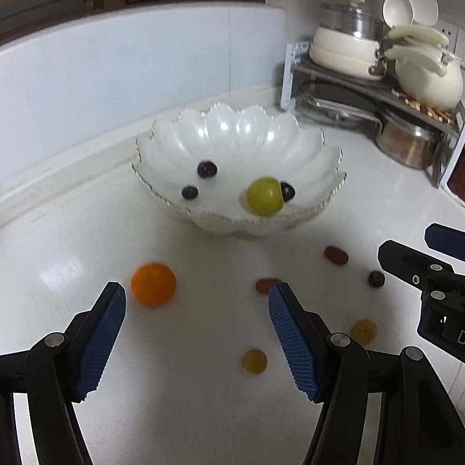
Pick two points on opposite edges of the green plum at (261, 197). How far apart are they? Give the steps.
Actual size ≈ 4.4 cm
Edge pixels: (246, 201), (281, 193)
Size in pixels = sqrt((281 - 246)^2 + (201 - 193)^2) = 36 px
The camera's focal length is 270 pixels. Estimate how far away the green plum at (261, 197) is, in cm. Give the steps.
Depth = focal length * actual size / size in pixels = 270 * 4.4 / 36 = 33.0 cm
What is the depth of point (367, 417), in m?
0.16
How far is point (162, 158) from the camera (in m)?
0.40
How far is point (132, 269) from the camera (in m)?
0.30
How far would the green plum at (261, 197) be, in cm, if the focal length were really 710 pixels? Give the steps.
Depth = focal length * actual size / size in pixels = 710 * 4.4 / 36 = 86.8 cm
